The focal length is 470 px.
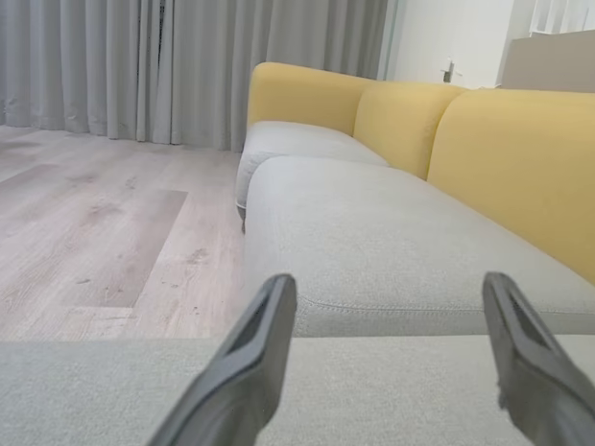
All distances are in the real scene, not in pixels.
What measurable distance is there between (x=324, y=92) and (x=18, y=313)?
2.039 metres

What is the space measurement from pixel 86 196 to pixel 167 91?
1.638 m

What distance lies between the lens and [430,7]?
2633 millimetres

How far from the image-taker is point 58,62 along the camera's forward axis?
136.31 inches

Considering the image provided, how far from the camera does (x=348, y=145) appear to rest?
6.782 ft

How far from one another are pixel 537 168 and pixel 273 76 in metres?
2.026

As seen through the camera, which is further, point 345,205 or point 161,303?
point 161,303

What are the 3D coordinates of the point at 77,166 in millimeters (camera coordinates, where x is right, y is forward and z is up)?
(-1083, 2590, 278)

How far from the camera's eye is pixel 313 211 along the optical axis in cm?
90.6

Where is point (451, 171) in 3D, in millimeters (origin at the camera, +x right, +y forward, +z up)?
(500, 1481, 170)

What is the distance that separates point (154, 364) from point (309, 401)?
0.124m

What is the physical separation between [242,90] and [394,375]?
343.9cm

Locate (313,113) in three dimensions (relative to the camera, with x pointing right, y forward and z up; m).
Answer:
(0.101, 2.805, 0.634)

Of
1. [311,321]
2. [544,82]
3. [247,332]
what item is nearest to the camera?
[247,332]

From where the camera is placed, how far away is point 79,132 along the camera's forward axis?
3.528 m

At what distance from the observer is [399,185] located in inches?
49.63

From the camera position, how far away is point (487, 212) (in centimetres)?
121.4

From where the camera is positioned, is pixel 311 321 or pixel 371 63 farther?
pixel 371 63

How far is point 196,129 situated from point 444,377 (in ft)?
11.384

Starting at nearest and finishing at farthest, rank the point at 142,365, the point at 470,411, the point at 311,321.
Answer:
1. the point at 470,411
2. the point at 142,365
3. the point at 311,321

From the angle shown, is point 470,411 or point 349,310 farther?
point 349,310

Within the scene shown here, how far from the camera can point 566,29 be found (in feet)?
5.778

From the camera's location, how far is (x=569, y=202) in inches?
34.61
